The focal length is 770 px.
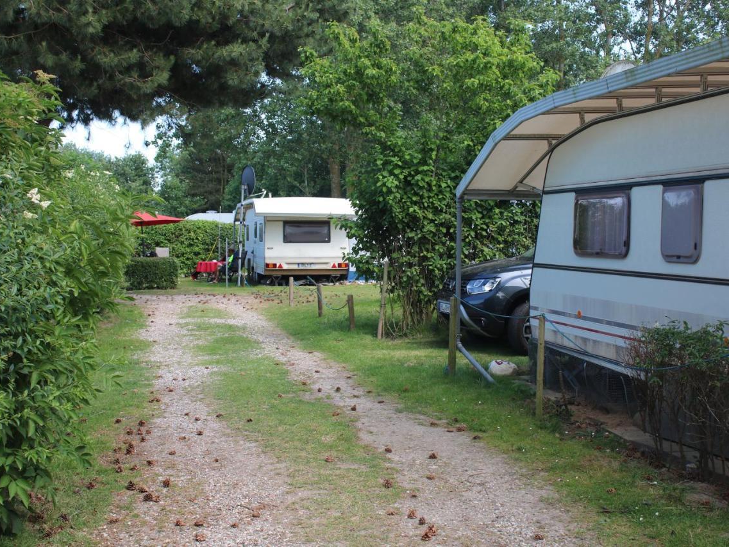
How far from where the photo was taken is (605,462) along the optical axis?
567 cm

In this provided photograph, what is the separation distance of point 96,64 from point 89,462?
31.2ft

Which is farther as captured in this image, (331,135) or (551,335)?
(331,135)

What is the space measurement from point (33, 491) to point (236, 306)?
43.0 ft

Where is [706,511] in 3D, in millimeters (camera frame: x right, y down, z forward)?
(2048, 1423, 4574)

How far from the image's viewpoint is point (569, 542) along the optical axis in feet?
14.0

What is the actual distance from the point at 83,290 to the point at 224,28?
32.9 ft

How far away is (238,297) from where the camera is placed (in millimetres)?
20371

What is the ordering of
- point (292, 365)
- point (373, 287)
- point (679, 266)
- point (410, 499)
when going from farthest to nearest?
1. point (373, 287)
2. point (292, 365)
3. point (679, 266)
4. point (410, 499)

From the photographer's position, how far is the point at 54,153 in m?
4.96

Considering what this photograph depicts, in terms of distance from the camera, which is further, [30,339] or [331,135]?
[331,135]

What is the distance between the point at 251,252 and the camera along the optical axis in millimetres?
25844

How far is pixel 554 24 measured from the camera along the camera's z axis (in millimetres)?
32031

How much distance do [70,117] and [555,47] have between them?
22.5 m

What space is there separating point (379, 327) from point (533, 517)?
7.58 m

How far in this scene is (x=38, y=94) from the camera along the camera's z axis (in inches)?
204

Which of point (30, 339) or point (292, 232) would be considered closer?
point (30, 339)

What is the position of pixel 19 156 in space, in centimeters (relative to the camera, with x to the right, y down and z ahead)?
(-197, -67, 440)

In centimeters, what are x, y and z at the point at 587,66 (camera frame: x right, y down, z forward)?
(928, -861, 3183)

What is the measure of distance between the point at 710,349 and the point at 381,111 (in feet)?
28.2

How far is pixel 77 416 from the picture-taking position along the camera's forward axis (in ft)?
13.9

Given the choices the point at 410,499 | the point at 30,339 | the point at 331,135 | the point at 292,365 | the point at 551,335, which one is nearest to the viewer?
the point at 30,339

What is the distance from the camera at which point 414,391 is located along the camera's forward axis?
8324mm
